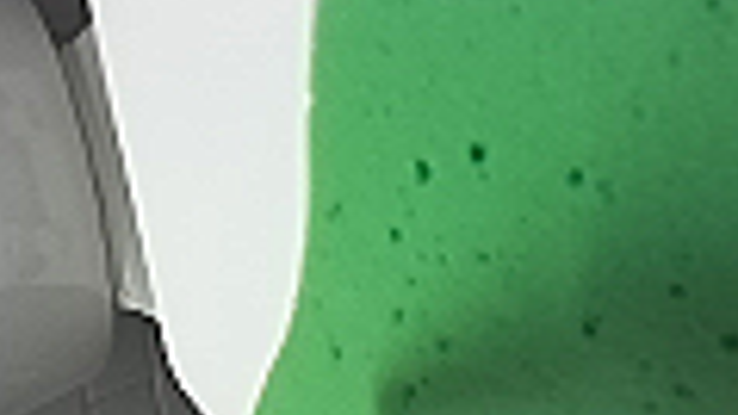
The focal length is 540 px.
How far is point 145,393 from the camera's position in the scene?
0.681 metres

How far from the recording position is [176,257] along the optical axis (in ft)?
1.119

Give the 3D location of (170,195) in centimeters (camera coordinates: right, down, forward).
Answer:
(-11.9, -0.7, 33.4)

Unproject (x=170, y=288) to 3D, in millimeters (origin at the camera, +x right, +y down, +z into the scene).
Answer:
(-125, 51, 347)

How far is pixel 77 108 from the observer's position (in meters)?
0.418

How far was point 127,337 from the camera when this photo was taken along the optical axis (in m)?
0.662

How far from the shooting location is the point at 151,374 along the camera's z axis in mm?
687

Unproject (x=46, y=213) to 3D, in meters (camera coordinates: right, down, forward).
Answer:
(-0.229, 0.005, 0.399)

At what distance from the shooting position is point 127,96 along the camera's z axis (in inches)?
12.86

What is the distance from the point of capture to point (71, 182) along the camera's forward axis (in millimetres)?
410

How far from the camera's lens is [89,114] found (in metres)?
0.416

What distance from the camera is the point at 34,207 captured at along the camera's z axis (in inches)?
15.48
